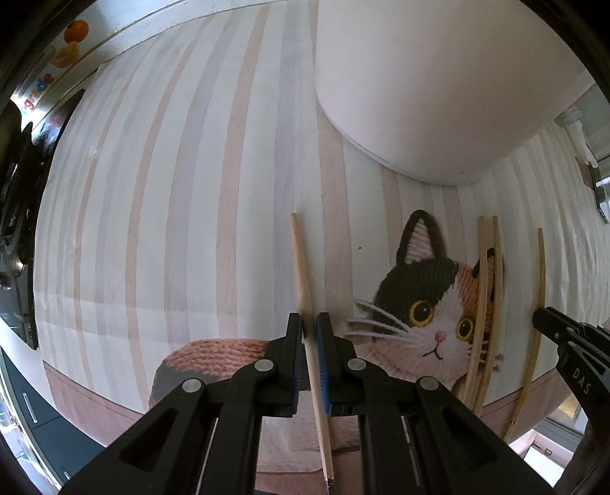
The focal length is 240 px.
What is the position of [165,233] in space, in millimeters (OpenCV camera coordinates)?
(-95, -16, 135)

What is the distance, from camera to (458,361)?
0.12 meters

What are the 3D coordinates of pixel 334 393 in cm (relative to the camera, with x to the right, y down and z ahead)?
(0.9, 4.4, 6.5)

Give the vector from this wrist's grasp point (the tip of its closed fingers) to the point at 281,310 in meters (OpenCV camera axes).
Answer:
(-0.014, -0.005, 0.000)

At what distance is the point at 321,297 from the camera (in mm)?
131

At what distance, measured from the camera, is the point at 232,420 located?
4.7 cm

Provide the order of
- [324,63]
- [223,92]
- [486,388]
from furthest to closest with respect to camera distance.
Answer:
[223,92] > [486,388] > [324,63]

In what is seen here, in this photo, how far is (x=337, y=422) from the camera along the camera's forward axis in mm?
123

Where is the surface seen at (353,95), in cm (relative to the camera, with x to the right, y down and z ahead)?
(2.5, -8.5, 9.7)

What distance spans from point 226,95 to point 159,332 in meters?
0.19

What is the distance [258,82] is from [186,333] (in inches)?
7.75

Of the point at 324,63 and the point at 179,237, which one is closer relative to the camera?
the point at 324,63

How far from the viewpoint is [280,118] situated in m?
0.14

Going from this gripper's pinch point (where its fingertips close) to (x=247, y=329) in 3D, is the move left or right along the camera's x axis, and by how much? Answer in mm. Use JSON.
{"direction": "left", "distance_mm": 35}

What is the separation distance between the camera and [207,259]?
0.13 meters

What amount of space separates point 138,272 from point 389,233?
171 millimetres

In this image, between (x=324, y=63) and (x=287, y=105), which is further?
(x=287, y=105)

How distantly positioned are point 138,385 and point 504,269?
0.30m

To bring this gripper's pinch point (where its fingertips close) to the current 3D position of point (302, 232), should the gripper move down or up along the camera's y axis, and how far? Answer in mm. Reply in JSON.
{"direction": "up", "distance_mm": 50}

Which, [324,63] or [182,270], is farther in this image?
[182,270]

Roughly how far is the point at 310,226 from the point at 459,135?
3.83 inches

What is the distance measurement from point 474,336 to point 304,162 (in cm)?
16.7

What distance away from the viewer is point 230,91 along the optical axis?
0.478ft

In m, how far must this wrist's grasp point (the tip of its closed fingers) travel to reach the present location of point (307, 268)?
0.03

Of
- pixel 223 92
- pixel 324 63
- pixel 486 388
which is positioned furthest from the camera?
pixel 223 92

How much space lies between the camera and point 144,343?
128mm

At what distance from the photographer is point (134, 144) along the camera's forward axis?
143 mm
